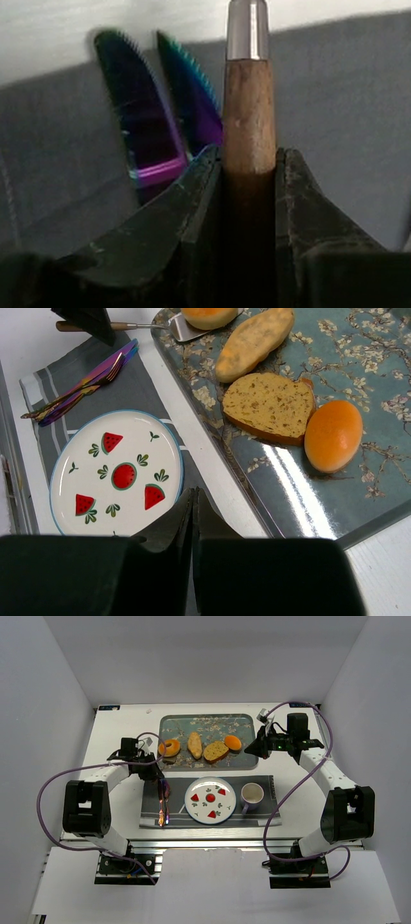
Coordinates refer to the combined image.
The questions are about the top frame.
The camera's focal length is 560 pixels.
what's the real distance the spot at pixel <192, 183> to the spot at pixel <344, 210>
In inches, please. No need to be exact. 5 inches.
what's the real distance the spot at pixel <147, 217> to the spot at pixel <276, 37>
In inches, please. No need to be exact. 4 inches.
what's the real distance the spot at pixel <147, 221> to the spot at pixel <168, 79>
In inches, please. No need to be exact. 3 inches.
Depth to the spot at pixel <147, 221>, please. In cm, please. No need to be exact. 10 centimetres.
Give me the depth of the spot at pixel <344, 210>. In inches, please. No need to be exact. 9 inches.
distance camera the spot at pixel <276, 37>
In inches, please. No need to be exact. 7 inches.
